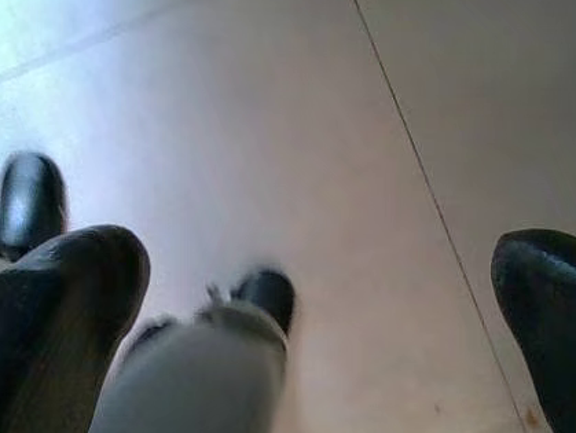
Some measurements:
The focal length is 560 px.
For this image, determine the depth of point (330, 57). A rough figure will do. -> 63 cm
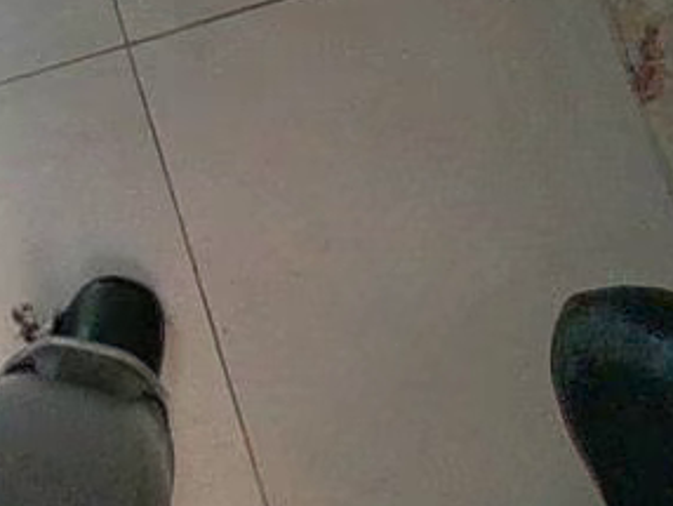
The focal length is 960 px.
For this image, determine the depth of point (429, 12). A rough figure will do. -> 65 cm
